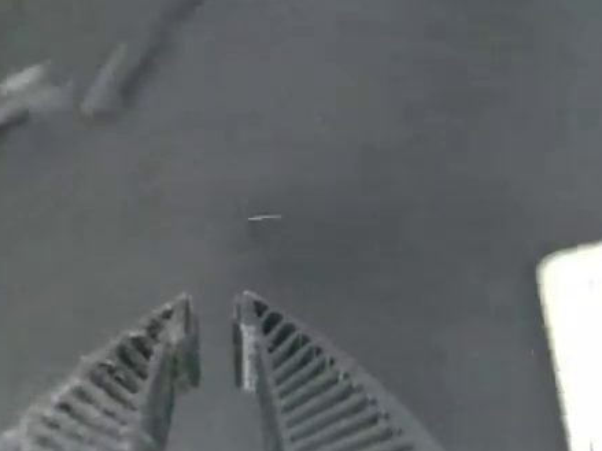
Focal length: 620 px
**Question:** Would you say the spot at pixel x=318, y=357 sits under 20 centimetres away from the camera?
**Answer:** Yep

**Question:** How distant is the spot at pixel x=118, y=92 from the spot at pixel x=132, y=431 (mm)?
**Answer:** Just about 102 millimetres.

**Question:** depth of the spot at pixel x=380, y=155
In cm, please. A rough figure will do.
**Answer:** 18 centimetres.

